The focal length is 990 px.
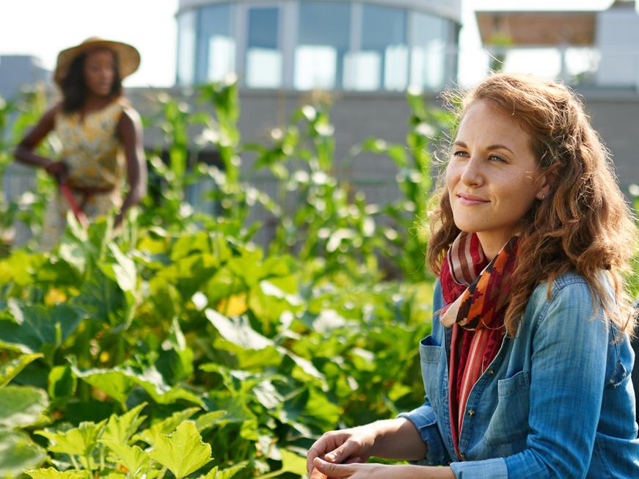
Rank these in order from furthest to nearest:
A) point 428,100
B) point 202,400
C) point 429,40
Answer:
point 429,40
point 428,100
point 202,400

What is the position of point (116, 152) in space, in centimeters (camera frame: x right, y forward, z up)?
(-86, 415, 36)

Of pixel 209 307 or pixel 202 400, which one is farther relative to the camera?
pixel 209 307

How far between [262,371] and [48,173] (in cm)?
217

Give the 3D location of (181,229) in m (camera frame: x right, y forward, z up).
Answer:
(-0.64, 4.60, 0.05)

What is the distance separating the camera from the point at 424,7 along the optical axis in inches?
646

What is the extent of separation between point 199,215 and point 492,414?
134 inches

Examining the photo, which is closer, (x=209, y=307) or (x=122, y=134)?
(x=209, y=307)

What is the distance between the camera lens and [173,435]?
1.34m

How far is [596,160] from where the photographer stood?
1.47m

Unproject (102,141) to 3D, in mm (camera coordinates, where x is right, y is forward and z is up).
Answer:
(-908, 4112, 408)

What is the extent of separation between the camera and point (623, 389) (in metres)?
1.44

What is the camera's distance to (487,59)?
2086 mm

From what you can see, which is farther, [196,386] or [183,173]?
[183,173]

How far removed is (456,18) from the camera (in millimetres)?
17091

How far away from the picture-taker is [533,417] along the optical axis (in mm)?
1312

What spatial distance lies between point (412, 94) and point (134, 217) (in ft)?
9.92

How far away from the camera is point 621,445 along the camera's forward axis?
1.43 metres

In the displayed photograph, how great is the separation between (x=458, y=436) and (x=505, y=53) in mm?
7774

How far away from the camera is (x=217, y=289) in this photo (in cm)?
260

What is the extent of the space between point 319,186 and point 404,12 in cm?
1093

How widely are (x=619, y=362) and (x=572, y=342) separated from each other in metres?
0.17

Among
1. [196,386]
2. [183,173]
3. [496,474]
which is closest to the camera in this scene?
[496,474]
